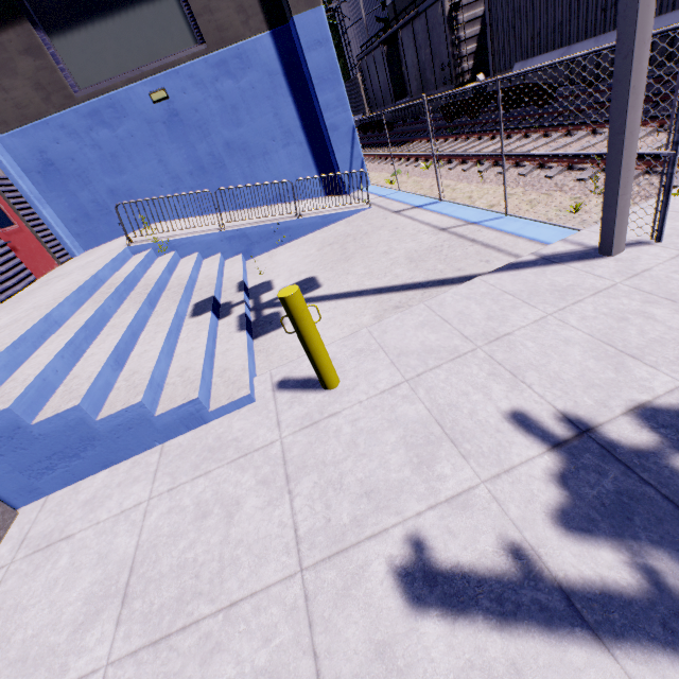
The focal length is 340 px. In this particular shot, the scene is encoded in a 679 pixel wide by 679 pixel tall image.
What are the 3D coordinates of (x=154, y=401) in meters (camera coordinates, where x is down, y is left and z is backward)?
(0.70, 2.08, -3.82)

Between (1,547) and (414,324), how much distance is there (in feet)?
16.1

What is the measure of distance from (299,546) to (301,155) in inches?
483

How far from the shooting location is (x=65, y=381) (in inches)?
159

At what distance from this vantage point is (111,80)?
966 centimetres

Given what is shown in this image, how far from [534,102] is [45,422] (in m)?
16.1

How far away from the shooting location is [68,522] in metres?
3.37

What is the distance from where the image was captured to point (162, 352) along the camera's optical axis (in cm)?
454

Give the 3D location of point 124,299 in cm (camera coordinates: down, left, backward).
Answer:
(-74, 397, -628)

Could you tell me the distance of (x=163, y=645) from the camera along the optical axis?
2.19m

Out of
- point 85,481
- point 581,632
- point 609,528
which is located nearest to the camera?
point 581,632

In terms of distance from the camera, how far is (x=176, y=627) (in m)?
2.25

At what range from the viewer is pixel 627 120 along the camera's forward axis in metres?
3.21

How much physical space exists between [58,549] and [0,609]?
0.49m

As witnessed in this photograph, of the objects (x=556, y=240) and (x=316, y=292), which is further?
(x=316, y=292)

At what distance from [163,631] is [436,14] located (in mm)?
20019

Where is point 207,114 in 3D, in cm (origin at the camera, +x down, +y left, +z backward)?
(-703, 412, -1059)

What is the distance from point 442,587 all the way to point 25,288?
36.5 ft

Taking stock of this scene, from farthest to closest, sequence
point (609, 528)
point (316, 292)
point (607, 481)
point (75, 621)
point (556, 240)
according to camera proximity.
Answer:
point (316, 292) > point (556, 240) > point (75, 621) > point (607, 481) > point (609, 528)

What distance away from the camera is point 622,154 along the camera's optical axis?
11.0ft

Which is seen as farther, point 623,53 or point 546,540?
point 623,53

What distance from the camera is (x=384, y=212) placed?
8891 millimetres
